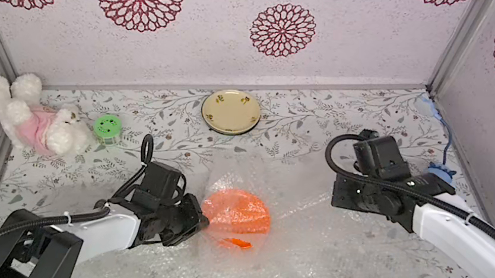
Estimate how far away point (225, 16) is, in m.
1.110
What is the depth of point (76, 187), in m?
1.039
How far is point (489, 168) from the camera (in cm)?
106.3
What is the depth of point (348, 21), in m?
1.123
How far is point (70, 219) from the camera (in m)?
0.536
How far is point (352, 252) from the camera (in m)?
0.921
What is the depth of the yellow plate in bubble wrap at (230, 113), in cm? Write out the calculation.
Actual span: about 16.3 cm
Edges: (199, 113), (262, 113)
Span in the image = 262 - 199 = 63 px
Focal length: about 440 px
Depth = focal length * actual span / span in the image = 440 * 16.3 / 63 = 113.8 cm
